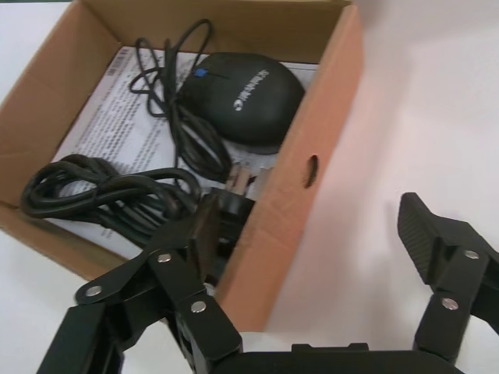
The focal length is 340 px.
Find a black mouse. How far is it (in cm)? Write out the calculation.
Pixel: (242, 91)
Endpoints: (221, 135), (261, 55)
Span in pixels = √((261 − 221)² + (135 − 55)²) = 89 px
Actual span ≈ 5.6 cm
Distance from the camera = focal length × actual span / span in pixels = 340 × 5.6 / 89 = 21.4 cm
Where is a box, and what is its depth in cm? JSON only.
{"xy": [299, 31], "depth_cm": 21.5}
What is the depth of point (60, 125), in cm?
29.0
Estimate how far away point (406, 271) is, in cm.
17.3
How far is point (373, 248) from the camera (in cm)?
18.2
